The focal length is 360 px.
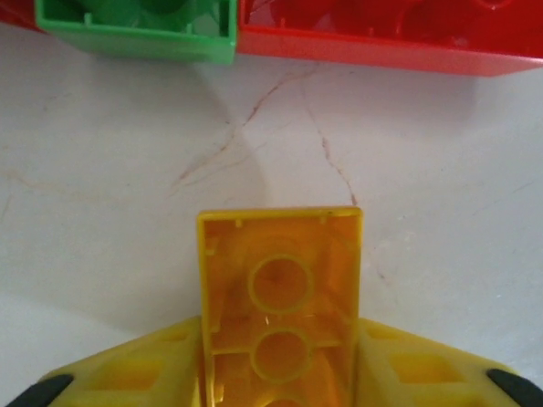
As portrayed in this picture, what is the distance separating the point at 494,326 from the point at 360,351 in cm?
6.0

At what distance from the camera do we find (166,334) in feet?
0.26

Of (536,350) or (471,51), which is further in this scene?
(536,350)

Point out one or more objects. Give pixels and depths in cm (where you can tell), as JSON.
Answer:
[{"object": "white desk", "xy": [454, 193], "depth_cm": 9.7}, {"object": "green lego", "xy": [135, 25]}, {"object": "orange-yellow plastic lego brick", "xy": [280, 285], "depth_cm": 7.5}, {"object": "red lego", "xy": [400, 29]}]

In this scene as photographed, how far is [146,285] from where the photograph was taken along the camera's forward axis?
0.09 metres

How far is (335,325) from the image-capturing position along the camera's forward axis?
0.255ft

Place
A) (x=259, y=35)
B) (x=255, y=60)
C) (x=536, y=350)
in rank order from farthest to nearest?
(x=536, y=350), (x=255, y=60), (x=259, y=35)

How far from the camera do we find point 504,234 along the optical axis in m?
0.10

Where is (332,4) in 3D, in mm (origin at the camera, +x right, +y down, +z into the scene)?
(12, -40, 72)

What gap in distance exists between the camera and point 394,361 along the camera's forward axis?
69 millimetres

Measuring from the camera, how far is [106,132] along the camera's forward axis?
81 millimetres

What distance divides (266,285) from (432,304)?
0.184 ft

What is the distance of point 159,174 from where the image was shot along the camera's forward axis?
0.279ft

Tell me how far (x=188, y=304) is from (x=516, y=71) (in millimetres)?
94

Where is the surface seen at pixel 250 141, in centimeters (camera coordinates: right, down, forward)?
(-0.5, -1.5, 8.6)

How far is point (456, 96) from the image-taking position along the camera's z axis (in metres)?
0.09

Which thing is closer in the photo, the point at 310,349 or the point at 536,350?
the point at 310,349

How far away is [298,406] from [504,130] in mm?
87
